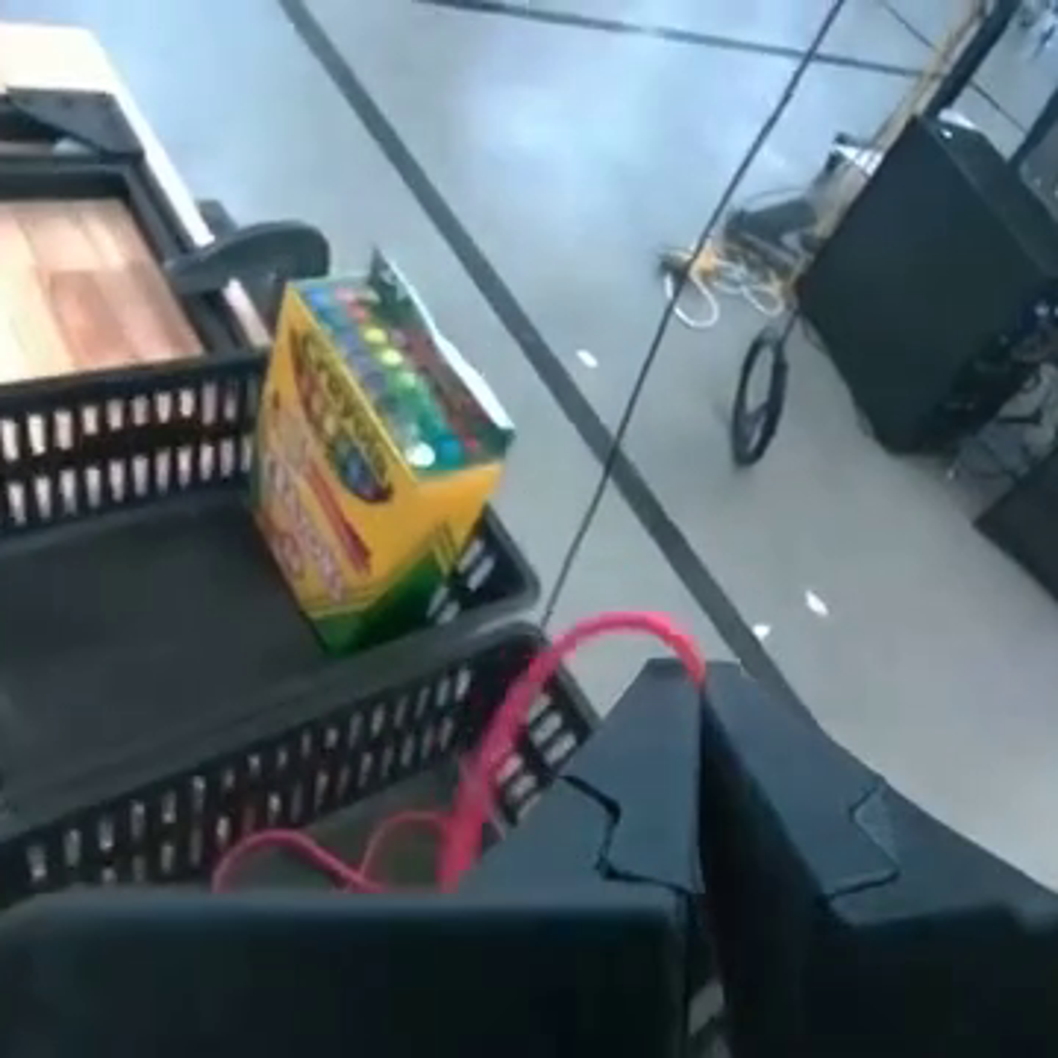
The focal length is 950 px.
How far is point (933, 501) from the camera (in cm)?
233.0
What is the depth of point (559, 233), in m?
2.374
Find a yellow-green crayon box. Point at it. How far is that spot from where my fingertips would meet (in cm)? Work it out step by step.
Where the fingertips would meet: pixel (709, 697), depth ≈ 10.9 cm
Yellow-green crayon box: pixel (383, 427), depth ≈ 24.0 cm
Ahead = object depth − fingertip depth = 24.0 − 10.9 = 13.1 cm
Right of the fingertips ≈ -6.9 cm
Down from the fingertips ≈ -4.6 cm
Straight-line distance = √(ahead² + right² + down²) = √(13.1² + (-6.9)² + (-4.6)²) = 15.5 cm
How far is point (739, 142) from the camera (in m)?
3.191
